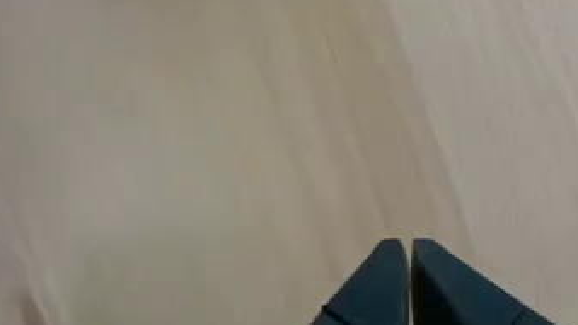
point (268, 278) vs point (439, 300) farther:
Point (268, 278).
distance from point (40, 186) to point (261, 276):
12 centimetres.
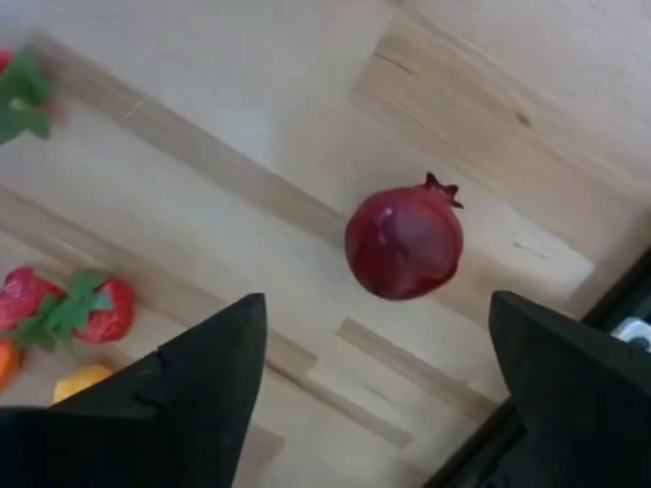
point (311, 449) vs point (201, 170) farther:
Point (311, 449).
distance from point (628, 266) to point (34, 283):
27 centimetres.
